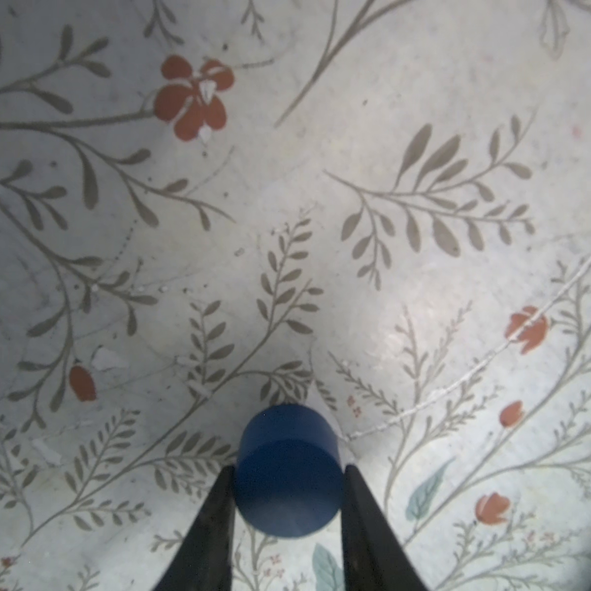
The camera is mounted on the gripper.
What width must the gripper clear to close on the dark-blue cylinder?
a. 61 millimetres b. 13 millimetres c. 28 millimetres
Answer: c
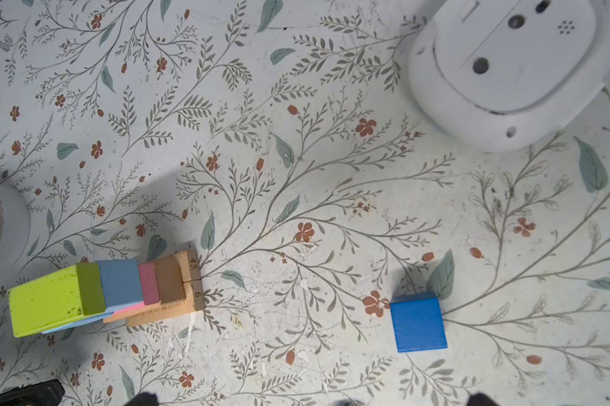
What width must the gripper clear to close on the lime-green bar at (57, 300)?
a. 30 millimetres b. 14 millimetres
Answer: a
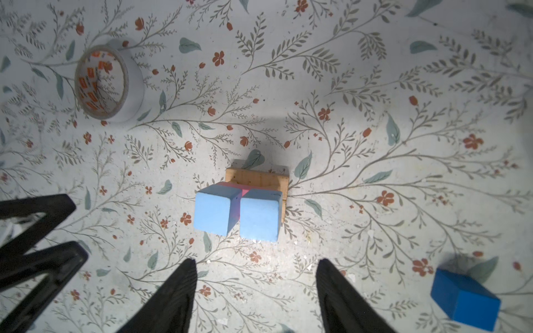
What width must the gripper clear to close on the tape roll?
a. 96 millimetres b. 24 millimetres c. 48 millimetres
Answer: a
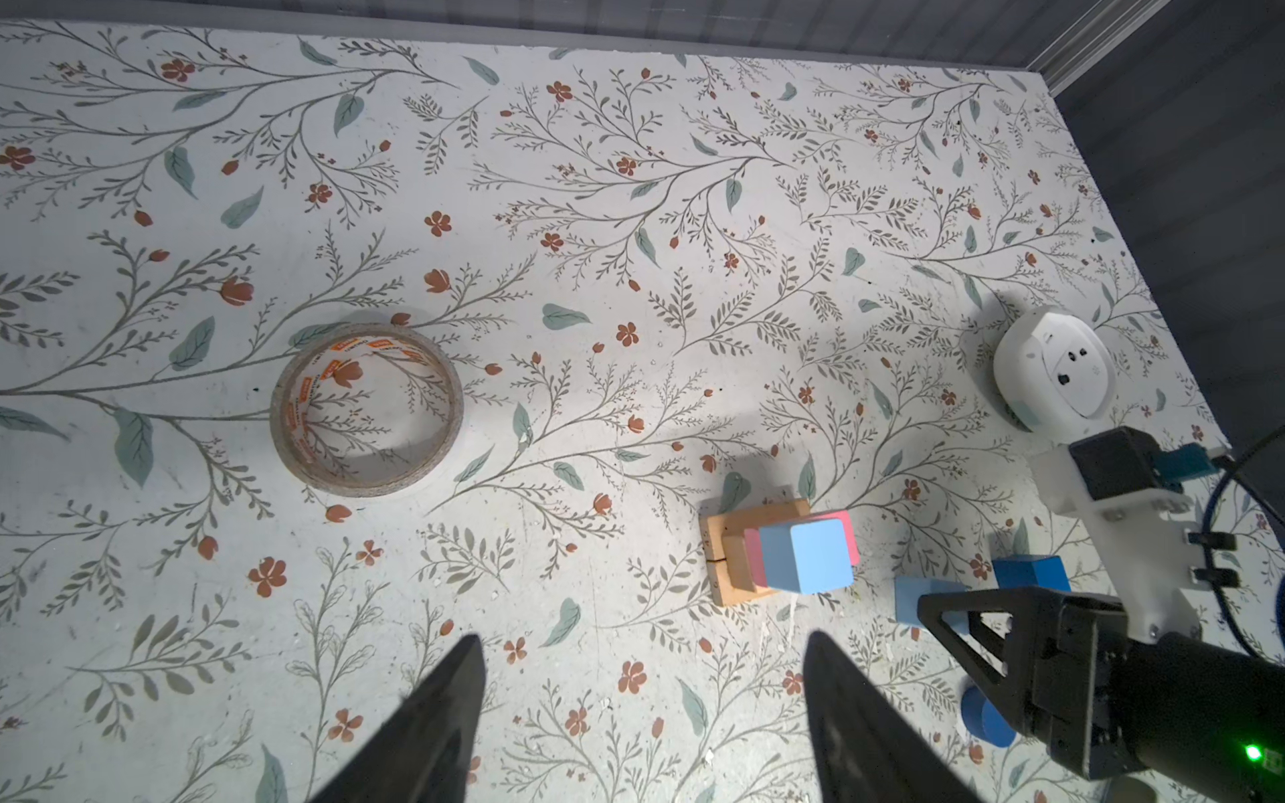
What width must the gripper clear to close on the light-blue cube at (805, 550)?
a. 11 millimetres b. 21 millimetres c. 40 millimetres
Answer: c
